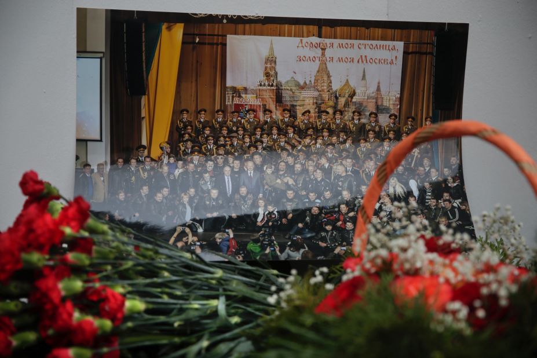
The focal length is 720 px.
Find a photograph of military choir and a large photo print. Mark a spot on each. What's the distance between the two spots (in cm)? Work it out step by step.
Photograph of military choir: pixel (278, 181), depth ≈ 54.8 cm
Large photo print: pixel (271, 135), depth ≈ 54.7 cm
Gap across the image ≈ 3.5 cm
Depth gap = 54.8 − 54.7 = 0.1 cm
Total distance = √(gap across the image² + depth gap²) = √(3.5² + 0.1²) = 3.5 cm
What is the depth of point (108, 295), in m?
0.35
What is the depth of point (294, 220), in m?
0.54
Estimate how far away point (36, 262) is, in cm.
33.7
